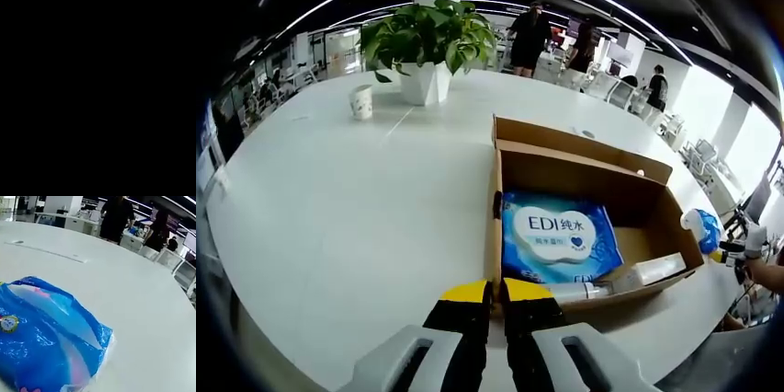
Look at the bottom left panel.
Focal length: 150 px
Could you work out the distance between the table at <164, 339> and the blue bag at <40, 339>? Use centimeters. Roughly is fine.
23

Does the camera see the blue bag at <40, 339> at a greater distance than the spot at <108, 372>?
nope

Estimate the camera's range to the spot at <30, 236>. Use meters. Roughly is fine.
0.58

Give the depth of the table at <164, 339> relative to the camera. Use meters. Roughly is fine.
0.25

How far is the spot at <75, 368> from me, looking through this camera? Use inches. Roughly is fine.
4

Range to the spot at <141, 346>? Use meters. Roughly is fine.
0.21

